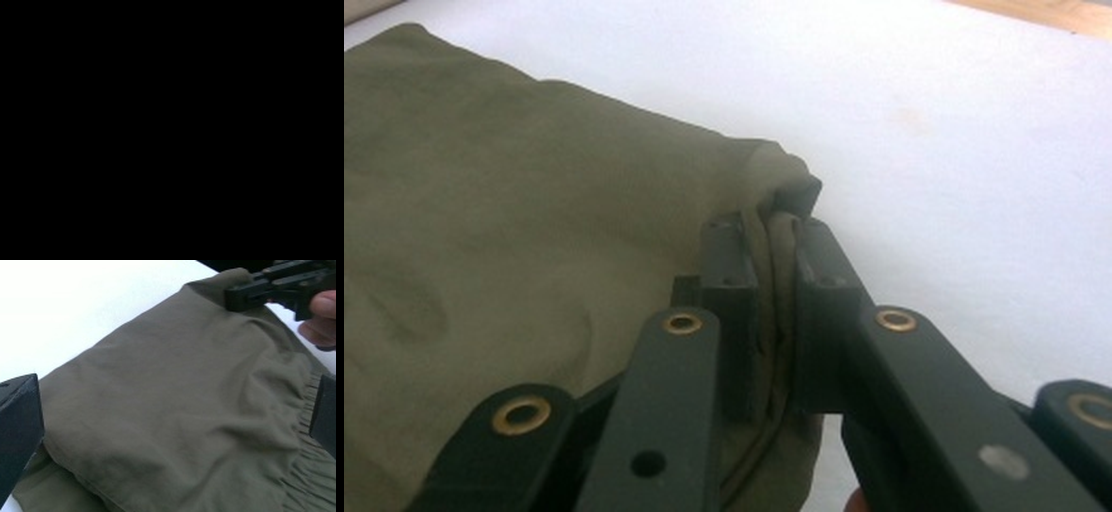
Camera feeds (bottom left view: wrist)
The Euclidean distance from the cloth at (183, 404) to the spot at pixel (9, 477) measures 15.2 cm.
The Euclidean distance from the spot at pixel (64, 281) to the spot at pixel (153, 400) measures 20.7 cm.
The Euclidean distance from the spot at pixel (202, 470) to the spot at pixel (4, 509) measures 12.1 cm.
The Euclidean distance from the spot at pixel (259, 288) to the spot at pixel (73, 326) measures 18.2 cm.
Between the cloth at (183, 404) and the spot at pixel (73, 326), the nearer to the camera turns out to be the cloth at (183, 404).
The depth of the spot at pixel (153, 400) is 20.5 cm.
